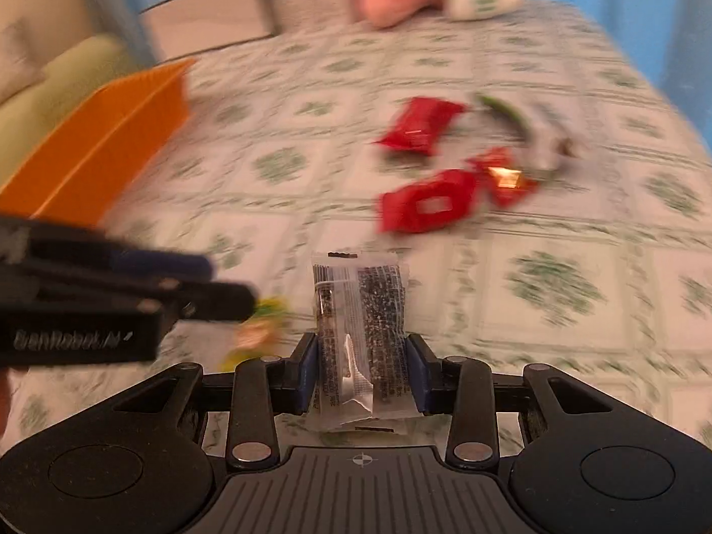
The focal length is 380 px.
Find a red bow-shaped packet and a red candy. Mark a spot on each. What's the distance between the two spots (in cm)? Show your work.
Red bow-shaped packet: at (428, 205), depth ~ 21.2 cm
Red candy: at (504, 179), depth ~ 21.7 cm
Difference in the image plane ~ 5.2 cm
Depth difference = 21.7 - 21.2 = 0.5 cm
Distance = sqrt(difference in the image plane**2 + depth difference**2) = sqrt(5.2**2 + 0.5**2) = 5.2 cm
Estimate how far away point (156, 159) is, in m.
0.356
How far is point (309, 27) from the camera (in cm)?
54.6
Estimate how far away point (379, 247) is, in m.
0.221
